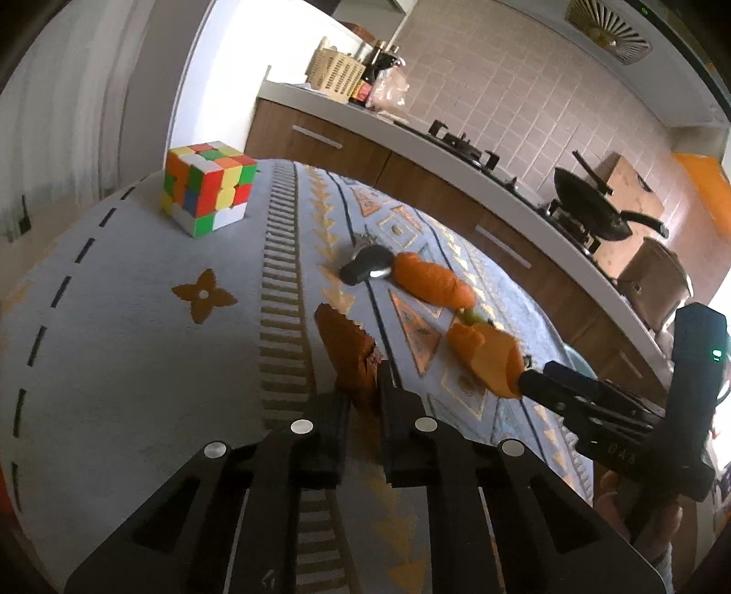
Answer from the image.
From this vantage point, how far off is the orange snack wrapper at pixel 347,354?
0.104 meters

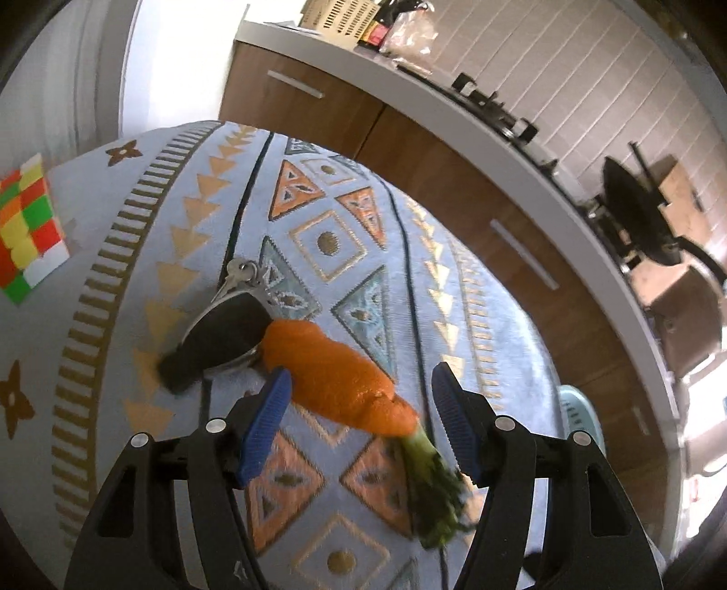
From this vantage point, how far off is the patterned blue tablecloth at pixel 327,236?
0.196 meters

